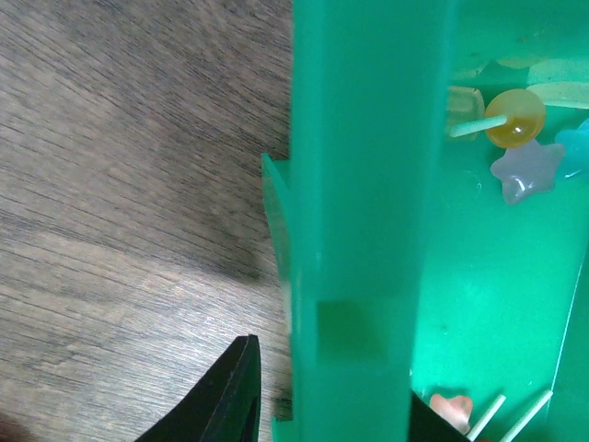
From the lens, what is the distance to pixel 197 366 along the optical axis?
4.70 inches

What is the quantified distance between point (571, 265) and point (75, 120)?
0.16 m

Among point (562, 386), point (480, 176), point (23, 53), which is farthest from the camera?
point (562, 386)

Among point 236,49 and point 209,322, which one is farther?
point 209,322

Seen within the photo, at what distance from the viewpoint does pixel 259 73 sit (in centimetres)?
9.7

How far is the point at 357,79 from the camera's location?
1.44 inches

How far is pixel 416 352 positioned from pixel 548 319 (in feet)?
0.17

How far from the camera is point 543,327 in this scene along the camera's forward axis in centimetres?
13.0

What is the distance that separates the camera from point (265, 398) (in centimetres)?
12.7

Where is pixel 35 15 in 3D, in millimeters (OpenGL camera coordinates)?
(-63, 50, -86)

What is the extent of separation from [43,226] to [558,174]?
0.508 feet

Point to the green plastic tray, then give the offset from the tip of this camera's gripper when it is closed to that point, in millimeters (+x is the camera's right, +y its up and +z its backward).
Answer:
(359,183), offset (6, 39, 55)

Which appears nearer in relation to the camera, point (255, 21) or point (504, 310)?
point (255, 21)

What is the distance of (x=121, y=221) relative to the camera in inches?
4.04

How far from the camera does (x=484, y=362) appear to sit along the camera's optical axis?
0.13 metres

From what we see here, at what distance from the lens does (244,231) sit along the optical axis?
0.356 feet

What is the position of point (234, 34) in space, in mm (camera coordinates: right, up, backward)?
(-17, 49, -93)

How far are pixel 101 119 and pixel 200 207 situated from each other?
1.35 inches
